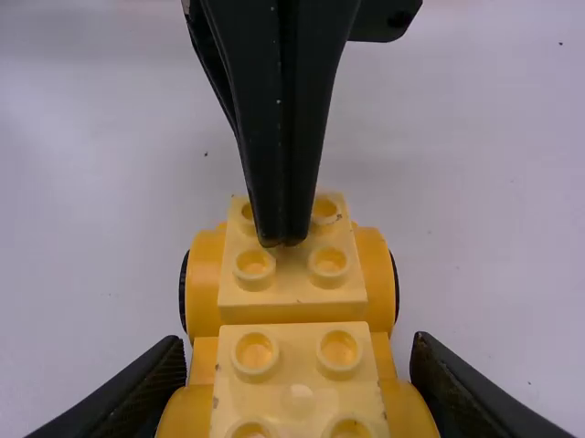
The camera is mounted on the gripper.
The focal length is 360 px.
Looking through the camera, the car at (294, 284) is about 80 millimetres away.
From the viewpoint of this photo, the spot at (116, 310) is 121 millimetres away.
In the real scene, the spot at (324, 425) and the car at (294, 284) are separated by 28 millimetres, point to point.
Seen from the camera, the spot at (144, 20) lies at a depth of 294 millimetres.
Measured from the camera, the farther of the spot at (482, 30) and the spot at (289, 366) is the spot at (482, 30).
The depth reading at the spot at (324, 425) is 64 millimetres.
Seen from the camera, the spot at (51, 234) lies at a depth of 143 millimetres.
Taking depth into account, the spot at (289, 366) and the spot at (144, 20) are 321 millimetres apart.
